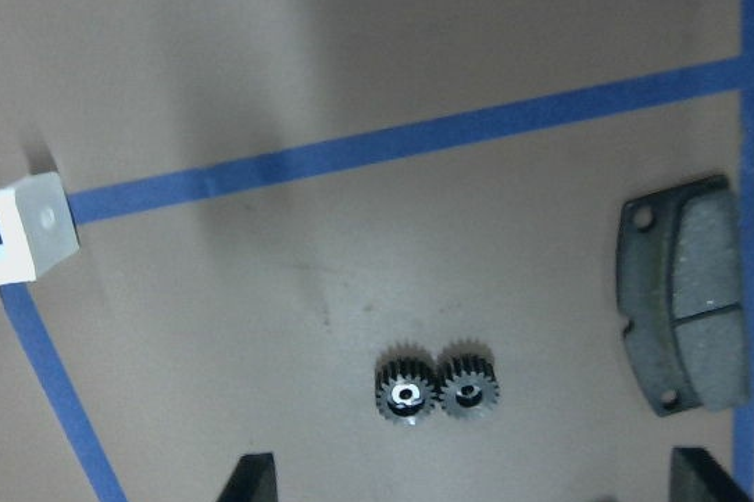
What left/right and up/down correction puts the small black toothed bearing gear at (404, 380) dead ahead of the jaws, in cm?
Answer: Left: 1.8 centimetres / up: 0.0 centimetres
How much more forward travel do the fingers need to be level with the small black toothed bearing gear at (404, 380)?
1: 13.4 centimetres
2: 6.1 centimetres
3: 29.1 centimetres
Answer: 2
